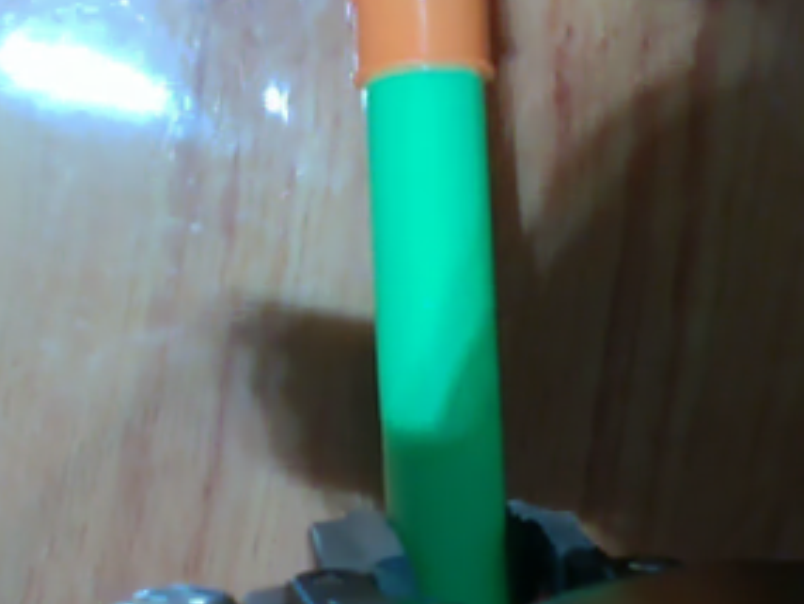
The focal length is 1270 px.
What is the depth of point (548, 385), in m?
0.258
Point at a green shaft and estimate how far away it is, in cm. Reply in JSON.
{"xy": [430, 119], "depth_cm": 18.4}
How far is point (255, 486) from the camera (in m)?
0.268
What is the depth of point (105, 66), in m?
0.252
